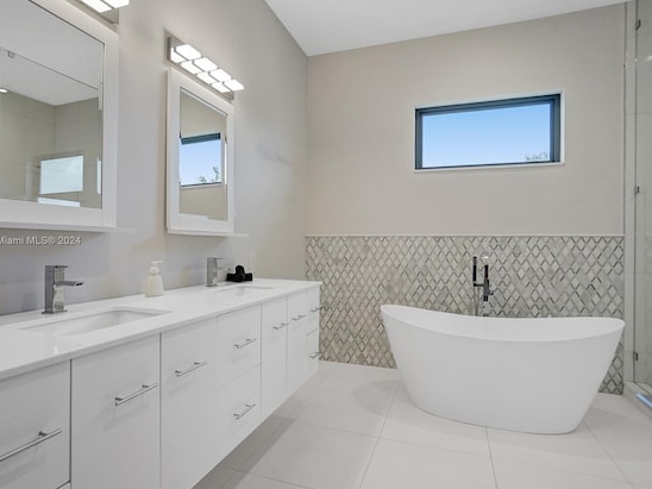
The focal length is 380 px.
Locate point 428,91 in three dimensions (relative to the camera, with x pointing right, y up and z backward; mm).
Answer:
(970, 1460, -3663)

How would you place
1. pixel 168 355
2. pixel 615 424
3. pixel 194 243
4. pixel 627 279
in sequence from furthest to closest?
pixel 627 279 > pixel 615 424 > pixel 194 243 > pixel 168 355

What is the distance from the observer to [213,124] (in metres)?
2.40

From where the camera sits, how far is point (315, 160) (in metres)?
4.01

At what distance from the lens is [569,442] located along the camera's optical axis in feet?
7.94

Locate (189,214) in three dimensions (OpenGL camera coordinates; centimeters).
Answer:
(-79, 17, -216)

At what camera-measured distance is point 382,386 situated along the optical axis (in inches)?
128

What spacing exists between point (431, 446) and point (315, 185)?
2607 mm

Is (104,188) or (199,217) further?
(199,217)

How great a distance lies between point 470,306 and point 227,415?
102 inches

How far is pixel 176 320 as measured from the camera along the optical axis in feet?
4.05

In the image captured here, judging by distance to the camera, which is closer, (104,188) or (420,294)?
(104,188)

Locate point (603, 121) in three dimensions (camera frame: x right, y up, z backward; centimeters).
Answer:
(230, 102, -327)

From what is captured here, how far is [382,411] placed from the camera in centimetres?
277

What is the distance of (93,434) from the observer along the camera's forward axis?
3.10 ft

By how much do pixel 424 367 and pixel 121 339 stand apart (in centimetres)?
221

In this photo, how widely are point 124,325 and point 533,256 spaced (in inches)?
130

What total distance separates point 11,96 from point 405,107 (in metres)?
3.19

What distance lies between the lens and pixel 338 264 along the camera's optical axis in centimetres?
390

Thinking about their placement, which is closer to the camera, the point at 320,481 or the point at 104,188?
the point at 104,188

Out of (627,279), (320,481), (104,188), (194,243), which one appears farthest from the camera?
(627,279)

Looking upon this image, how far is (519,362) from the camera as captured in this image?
248 cm

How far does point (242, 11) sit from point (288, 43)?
0.87 meters
